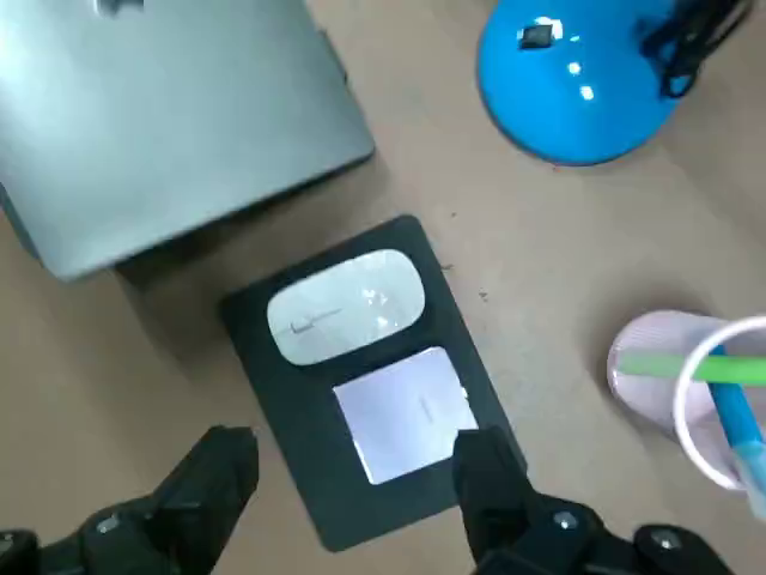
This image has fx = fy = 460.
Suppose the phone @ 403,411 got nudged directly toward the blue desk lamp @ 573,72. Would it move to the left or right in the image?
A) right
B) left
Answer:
A) right
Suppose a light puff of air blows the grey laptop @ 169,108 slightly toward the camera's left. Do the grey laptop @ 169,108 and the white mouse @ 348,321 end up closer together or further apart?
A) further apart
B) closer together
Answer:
A) further apart
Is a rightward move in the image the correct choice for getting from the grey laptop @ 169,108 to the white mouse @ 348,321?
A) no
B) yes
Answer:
B) yes
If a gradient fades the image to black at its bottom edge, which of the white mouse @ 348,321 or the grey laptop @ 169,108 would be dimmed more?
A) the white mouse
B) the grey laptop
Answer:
A) the white mouse
